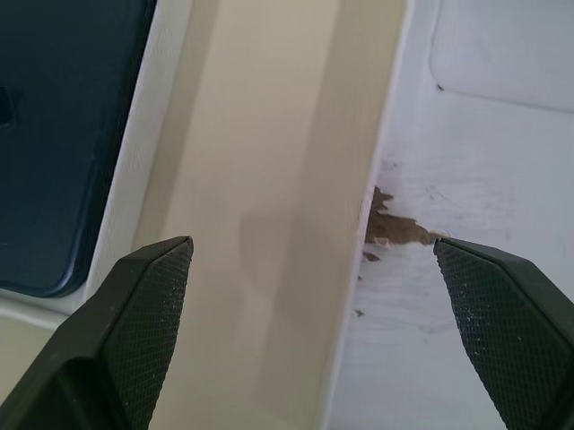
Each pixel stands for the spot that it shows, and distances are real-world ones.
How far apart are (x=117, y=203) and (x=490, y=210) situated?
130 millimetres

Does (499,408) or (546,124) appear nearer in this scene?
(499,408)

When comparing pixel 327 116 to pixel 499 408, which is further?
pixel 327 116

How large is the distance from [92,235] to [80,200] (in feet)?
0.042

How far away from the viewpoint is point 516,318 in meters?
0.068

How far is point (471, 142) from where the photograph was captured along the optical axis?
0.131m

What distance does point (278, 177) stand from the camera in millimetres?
131

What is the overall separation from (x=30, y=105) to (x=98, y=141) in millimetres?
27

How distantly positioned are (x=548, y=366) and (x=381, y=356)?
73mm

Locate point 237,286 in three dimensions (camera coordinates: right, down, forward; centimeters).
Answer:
(-1.6, 2.6, 12.8)

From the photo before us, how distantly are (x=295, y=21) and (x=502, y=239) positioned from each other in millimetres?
113

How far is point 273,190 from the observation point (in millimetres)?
131

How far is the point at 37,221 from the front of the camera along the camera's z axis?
0.119 meters

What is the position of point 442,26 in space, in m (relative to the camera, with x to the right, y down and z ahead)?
(0.061, -0.072, 0.133)

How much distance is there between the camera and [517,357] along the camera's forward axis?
0.068 metres

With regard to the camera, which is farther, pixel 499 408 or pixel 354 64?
pixel 354 64

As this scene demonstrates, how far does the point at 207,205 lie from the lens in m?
0.132

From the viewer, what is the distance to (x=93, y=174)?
4.80 inches

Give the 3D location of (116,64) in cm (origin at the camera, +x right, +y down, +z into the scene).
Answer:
(-5.9, -5.3, 12.4)

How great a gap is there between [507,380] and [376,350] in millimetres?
62

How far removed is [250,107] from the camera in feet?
0.443
